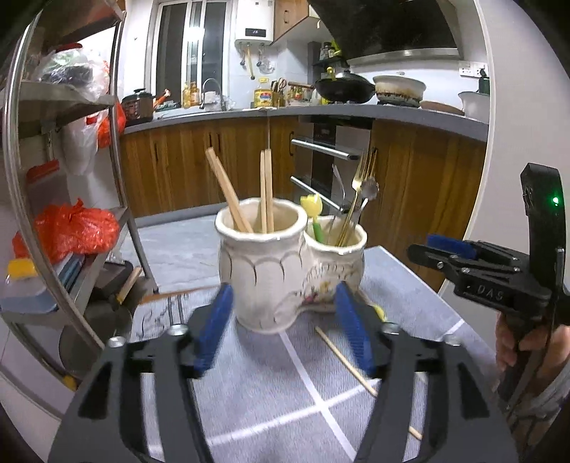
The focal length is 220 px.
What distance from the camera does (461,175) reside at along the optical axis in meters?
0.367

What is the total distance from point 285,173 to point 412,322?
125.3 cm

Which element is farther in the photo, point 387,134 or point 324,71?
point 324,71

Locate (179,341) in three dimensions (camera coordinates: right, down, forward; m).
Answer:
(-0.037, 0.039, 0.066)

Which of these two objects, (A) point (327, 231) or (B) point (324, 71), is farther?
(B) point (324, 71)

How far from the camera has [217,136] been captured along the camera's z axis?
4.620 feet

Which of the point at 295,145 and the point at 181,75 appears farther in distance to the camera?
the point at 181,75

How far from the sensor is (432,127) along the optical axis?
0.390 metres

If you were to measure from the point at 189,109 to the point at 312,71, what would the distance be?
117.3cm

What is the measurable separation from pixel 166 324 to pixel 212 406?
123mm

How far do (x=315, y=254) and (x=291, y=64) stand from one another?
206.0cm

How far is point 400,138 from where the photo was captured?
1.701 ft

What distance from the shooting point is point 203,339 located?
0.072 m

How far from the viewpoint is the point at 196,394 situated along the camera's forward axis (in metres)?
0.160

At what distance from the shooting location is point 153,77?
1444 mm

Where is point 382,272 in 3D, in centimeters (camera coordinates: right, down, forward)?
(16.3, 6.3, 33.0)

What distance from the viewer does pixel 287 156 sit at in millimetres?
1300
